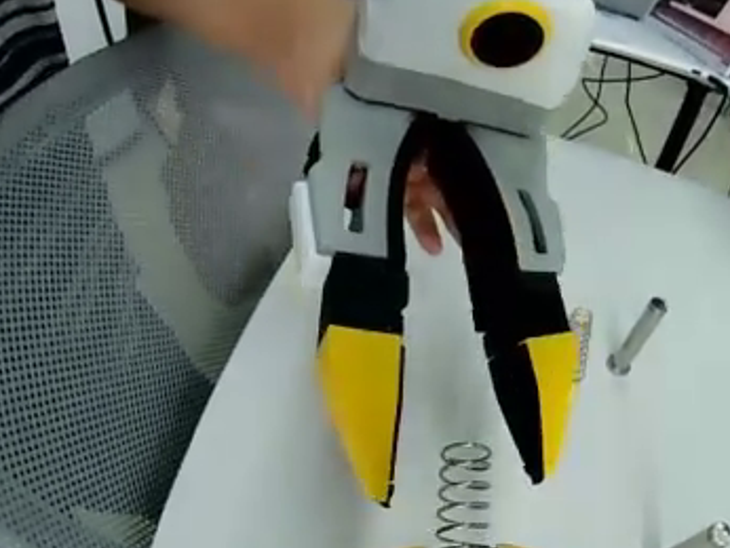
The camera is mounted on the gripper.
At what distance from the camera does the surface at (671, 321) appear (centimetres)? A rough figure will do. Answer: 27 centimeters.
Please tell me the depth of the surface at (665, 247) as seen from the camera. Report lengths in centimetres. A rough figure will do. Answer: 35 centimeters.
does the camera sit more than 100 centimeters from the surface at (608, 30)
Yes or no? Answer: No.
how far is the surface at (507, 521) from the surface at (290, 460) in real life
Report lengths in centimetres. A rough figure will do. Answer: 11 centimeters.
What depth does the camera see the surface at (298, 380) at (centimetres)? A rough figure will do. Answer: 23 centimeters.
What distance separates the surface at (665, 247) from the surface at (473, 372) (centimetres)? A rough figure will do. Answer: 25 centimeters.
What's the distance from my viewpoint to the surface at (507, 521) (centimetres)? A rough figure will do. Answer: 17 centimeters.
